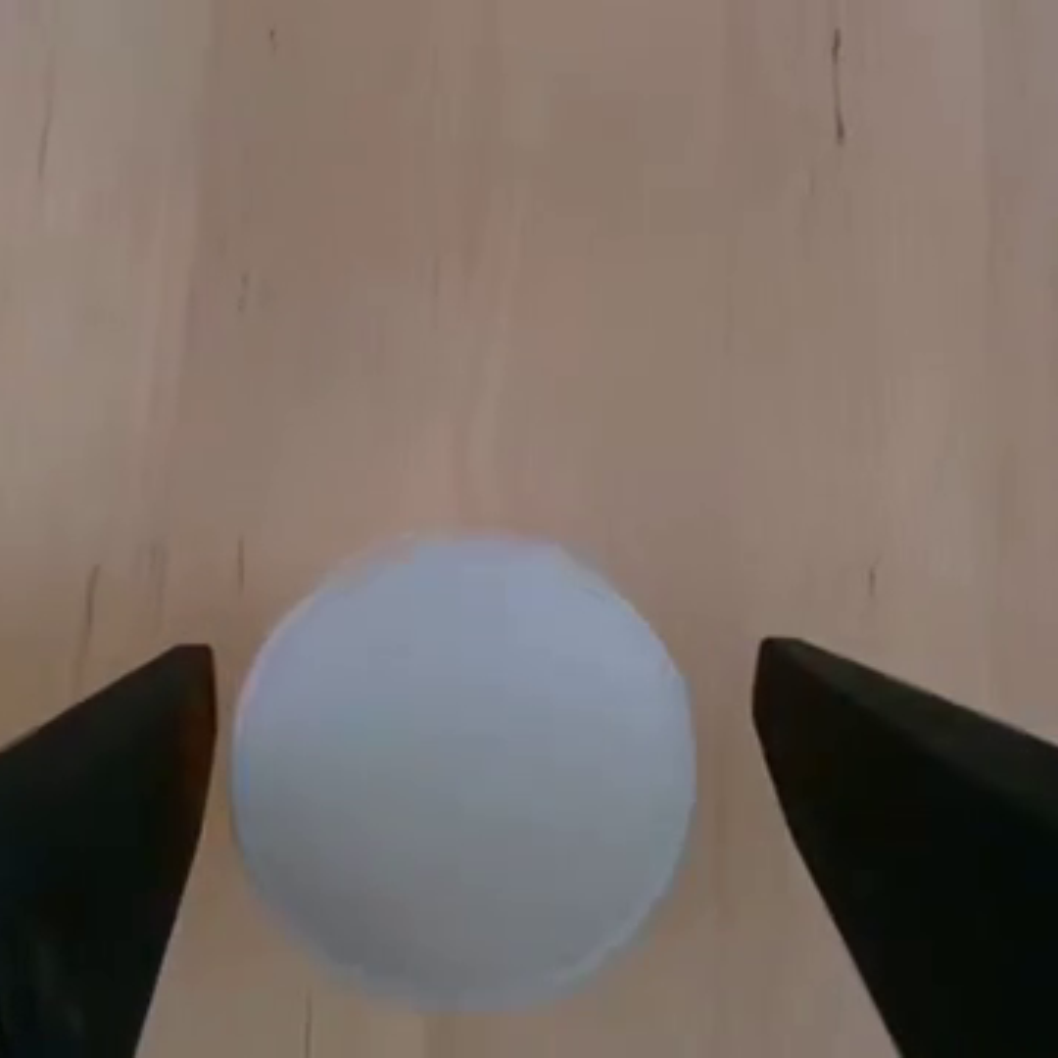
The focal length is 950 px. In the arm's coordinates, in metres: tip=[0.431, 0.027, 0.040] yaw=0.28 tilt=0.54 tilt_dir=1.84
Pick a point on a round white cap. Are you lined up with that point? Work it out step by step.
Round white cap: pixel (462, 768)
Spot straight below the gripper: (502, 686)
Gap right in the image ≈ -0.005 m
Gap up in the image ≈ -0.008 m
Image right, in the arm's axes = (cos(yaw), sin(yaw)) = (cos(0.28), sin(0.28)) = (0.961, 0.276)
Image up, in the arm's axes = (-sin(yaw), cos(yaw)) = (-0.276, 0.961)
Move = gap right * image right + gap up * image up = -0.005 * (0.961, 0.276) + (-0.008) * (-0.276, 0.961) = (-0.003, -0.009) m
Target = tip + move = (0.431, 0.027) + (-0.003, -0.009) = (0.428, 0.018) m
Length of the move = sqrt((-0.003)^2 + (-0.009)^2) = 0.009 m
Lined up (within 0.02 m)? 0.009 < 0.02, so yes
